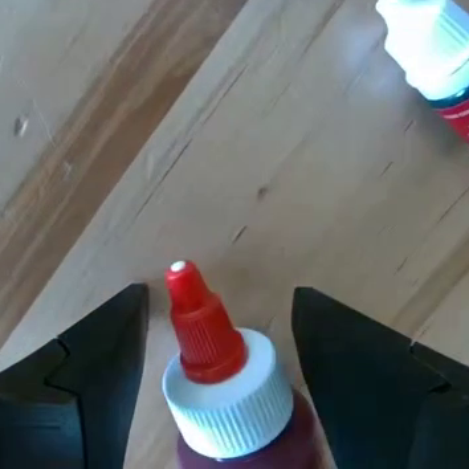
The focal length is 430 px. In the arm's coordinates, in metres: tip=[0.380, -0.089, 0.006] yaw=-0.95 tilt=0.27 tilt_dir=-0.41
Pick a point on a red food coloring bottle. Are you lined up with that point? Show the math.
Red food coloring bottle: at (225, 390)
Going straight down, the gripper lands at: (227, 308)
Error right in the image ≈ -0.006 m
Error up in the image ≈ -0.012 m
Image right, in the arm's axes = (cos(yaw), sin(yaw)) = (cos(-0.95), sin(-0.95)) = (0.582, -0.813)
Image up, in the arm's axes = (-sin(yaw), cos(yaw)) = (0.813, 0.582)
Move = error right * image right + error up * image up = -0.006 * (0.582, -0.813) + (-0.012) * (0.813, 0.582) = (-0.013, -0.002) m
Goal = tip + move = (0.380, -0.089) + (-0.013, -0.002) = (0.367, -0.091) m
Distance to move = sqrt((-0.013)^2 + (-0.002)^2) = 0.013 m
Lined up (within 0.02 m)? 0.013 < 0.02, so yes
